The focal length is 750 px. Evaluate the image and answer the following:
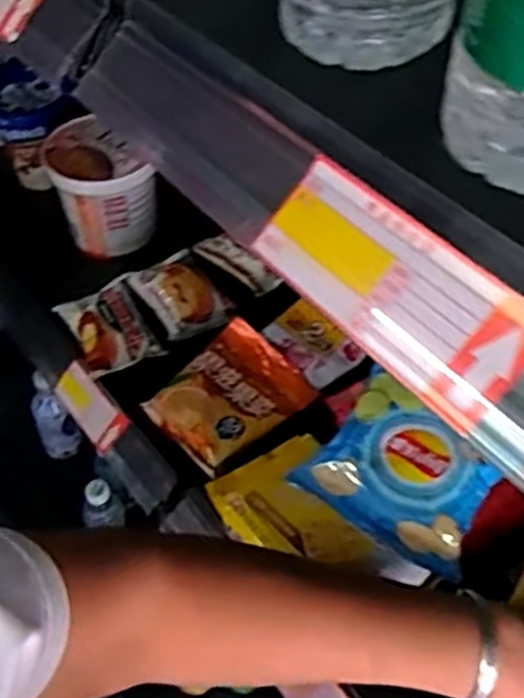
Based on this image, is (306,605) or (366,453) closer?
(306,605)

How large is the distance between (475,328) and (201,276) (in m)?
0.51

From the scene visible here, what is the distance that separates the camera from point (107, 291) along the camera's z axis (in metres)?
0.70

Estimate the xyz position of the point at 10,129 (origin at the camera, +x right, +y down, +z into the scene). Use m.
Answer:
(-0.263, -0.229, 0.757)

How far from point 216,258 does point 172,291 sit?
0.247 ft

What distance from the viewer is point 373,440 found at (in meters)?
0.53

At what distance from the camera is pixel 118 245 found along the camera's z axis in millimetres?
747

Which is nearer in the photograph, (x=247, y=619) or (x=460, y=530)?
(x=247, y=619)

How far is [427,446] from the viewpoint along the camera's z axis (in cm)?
52.8

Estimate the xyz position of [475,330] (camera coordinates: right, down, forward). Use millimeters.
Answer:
(58, -5, 210)

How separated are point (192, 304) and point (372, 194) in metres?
0.46

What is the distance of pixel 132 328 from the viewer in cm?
66.5

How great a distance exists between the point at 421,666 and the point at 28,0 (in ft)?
1.30

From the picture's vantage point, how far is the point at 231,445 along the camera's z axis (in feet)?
2.00

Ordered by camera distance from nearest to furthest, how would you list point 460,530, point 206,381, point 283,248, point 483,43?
point 483,43 → point 283,248 → point 460,530 → point 206,381

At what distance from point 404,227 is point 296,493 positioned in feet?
1.14

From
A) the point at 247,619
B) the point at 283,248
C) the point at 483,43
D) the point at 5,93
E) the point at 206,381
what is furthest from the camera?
the point at 5,93

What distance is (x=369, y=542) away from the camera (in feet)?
1.73

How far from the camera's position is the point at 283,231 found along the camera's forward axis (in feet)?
0.81

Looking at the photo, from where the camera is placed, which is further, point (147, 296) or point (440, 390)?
point (147, 296)

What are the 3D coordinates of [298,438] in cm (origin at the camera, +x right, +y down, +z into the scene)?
(2.7, 6.8, 59.1)

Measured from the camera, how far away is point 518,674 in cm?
43.5

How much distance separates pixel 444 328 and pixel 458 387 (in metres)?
0.02
